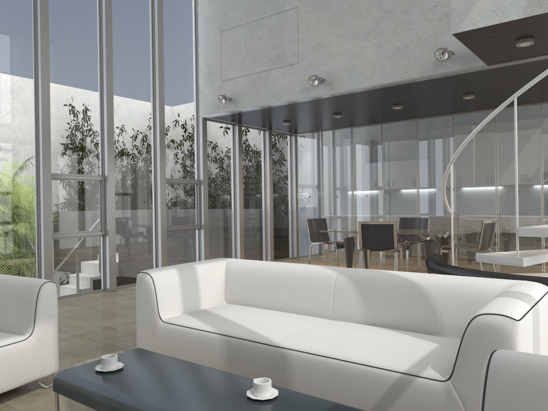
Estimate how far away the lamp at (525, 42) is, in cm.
450.1
